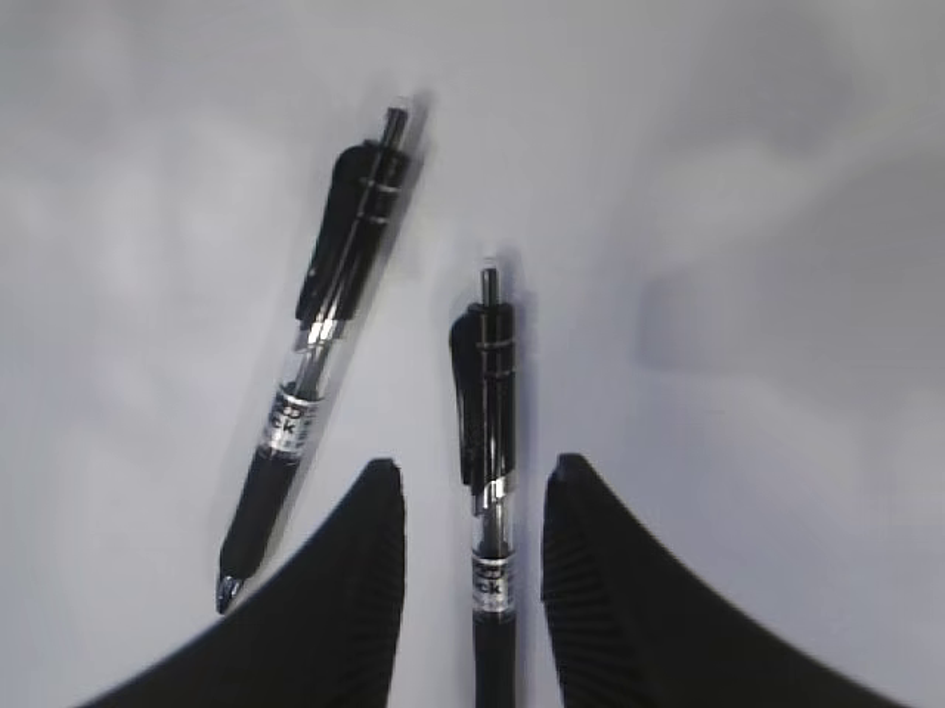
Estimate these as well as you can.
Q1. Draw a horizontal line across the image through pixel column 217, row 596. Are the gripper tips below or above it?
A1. Above.

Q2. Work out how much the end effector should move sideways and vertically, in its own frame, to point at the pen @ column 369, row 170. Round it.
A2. Left by 2 cm and up by 4 cm.

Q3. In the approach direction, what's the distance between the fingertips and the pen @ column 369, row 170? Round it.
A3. 7 cm.

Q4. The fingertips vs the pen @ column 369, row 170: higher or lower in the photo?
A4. Lower.

